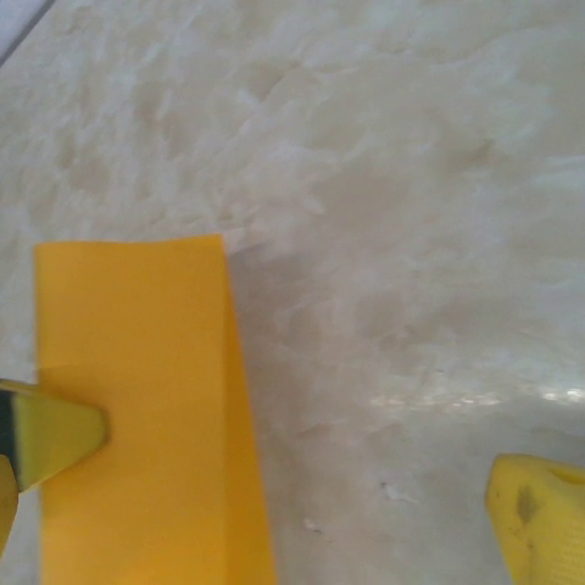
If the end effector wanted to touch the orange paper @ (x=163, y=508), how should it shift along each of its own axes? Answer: Left 3.6 cm, down 9.6 cm, forward 7.4 cm
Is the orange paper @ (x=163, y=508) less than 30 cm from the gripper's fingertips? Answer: Yes
